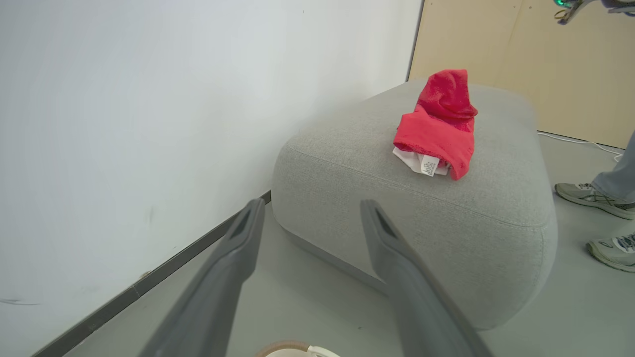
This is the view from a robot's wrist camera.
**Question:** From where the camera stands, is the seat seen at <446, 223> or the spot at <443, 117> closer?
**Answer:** the seat seen at <446, 223>

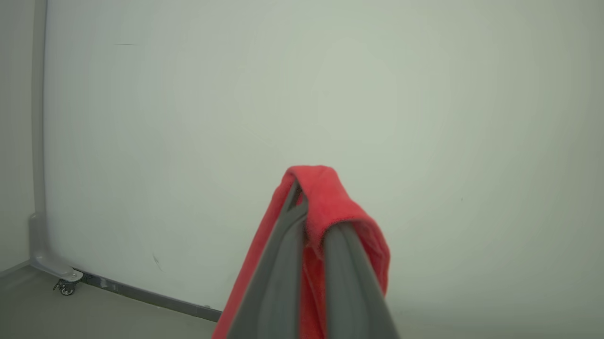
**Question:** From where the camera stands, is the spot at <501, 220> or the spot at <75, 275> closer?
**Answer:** the spot at <501, 220>

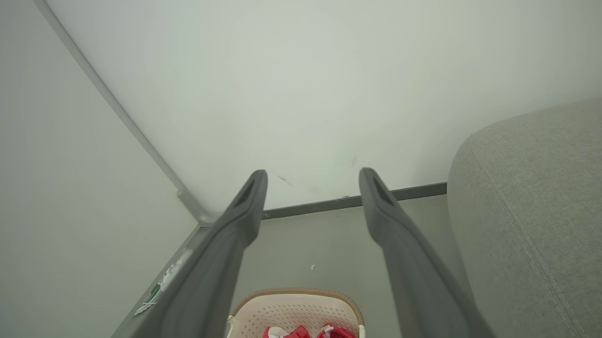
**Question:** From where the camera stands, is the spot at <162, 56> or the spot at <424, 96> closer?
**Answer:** the spot at <424, 96>

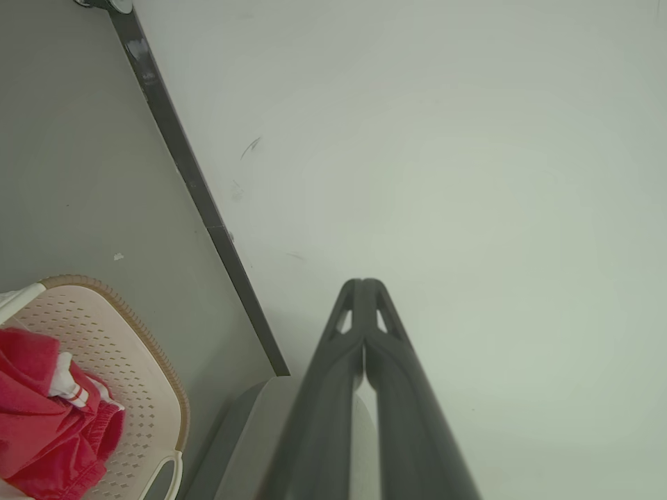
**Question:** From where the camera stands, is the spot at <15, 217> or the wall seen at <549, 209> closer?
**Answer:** the spot at <15, 217>

